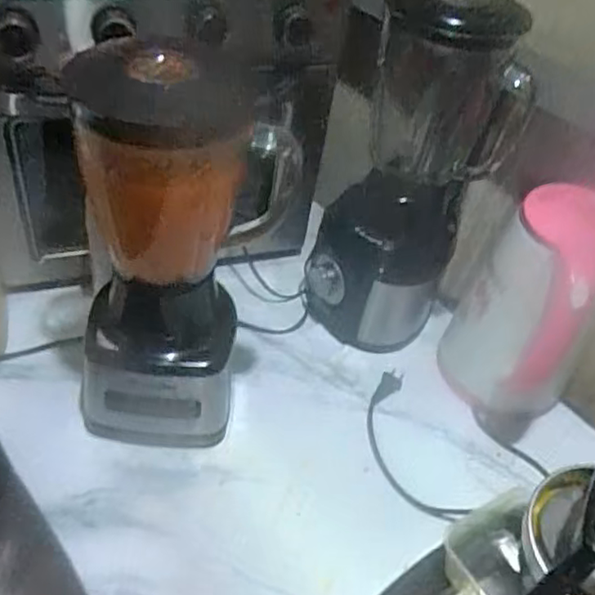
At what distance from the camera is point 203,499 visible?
0.666 meters

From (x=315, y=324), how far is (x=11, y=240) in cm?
40.5

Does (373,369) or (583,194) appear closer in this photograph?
(583,194)

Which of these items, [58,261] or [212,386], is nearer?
[212,386]

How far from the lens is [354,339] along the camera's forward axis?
84.5 centimetres

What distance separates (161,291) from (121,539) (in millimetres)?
251

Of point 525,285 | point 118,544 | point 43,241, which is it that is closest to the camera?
point 118,544

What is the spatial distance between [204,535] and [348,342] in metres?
0.323

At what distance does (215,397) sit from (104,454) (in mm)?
153

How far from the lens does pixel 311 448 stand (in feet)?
2.404

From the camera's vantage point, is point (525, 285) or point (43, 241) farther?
point (43, 241)

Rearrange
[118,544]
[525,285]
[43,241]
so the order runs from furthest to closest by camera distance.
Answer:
[43,241] → [525,285] → [118,544]

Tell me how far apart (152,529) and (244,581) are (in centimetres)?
10.8

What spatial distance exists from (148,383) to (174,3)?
39.0 centimetres

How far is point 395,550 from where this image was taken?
64.0 centimetres

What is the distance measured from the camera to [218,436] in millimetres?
688

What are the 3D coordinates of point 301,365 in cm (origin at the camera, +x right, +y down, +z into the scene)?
(0.5, 8.9, 82.2)

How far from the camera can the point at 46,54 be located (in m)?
0.619

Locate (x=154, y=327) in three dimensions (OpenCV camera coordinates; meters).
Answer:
(-0.142, 0.030, 0.627)

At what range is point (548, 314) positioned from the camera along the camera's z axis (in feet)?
2.239

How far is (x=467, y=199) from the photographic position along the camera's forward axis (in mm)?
865

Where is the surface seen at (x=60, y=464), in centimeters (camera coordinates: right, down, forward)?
(-25.6, 18.1, 67.0)

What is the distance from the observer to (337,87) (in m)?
0.870
